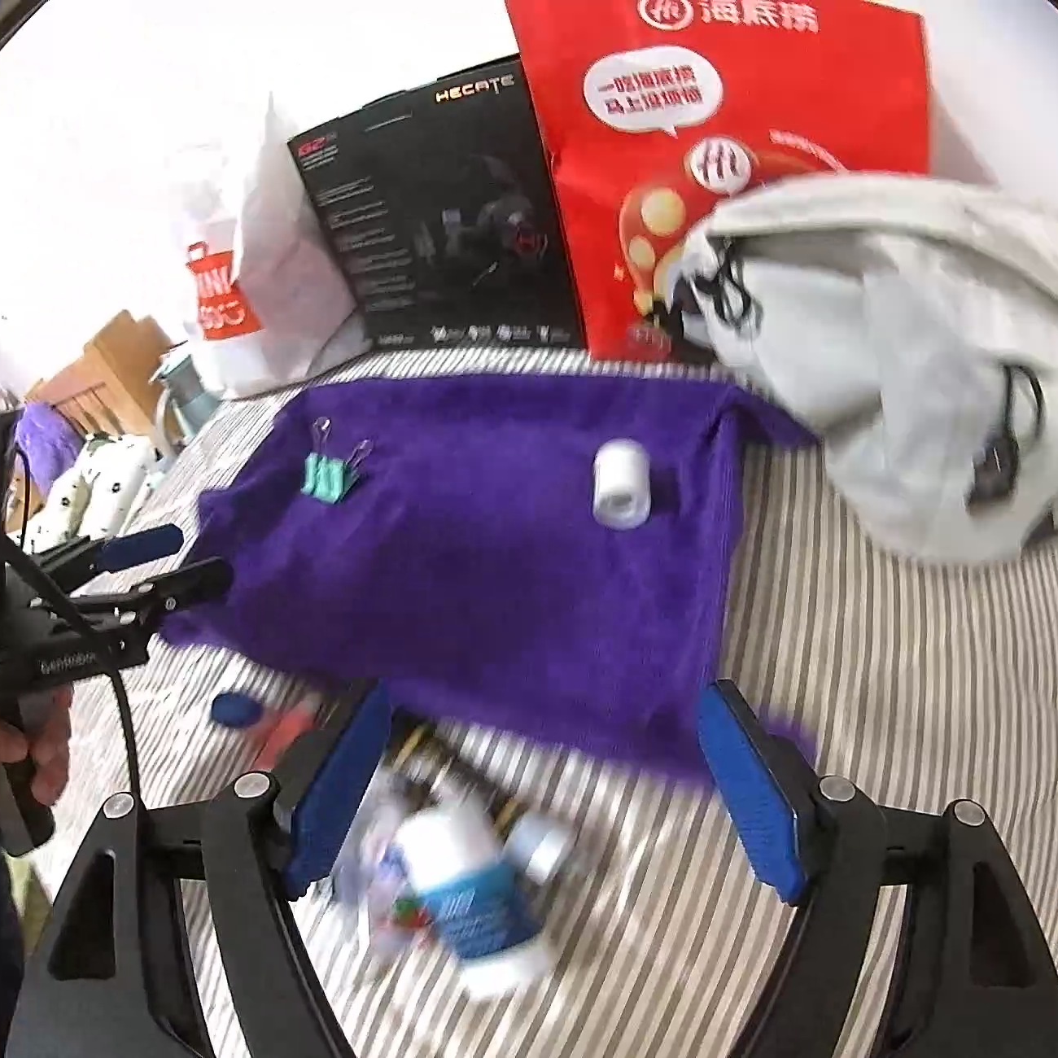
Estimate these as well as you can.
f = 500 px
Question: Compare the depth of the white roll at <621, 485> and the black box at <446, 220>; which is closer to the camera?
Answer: white roll

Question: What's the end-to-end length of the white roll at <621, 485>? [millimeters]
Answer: 48

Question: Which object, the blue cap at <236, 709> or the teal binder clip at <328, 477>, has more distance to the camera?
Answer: teal binder clip

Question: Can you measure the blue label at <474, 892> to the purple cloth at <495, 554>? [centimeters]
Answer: 17.0

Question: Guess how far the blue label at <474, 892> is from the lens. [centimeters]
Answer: 14.5

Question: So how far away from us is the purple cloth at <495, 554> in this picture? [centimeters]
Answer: 26.7

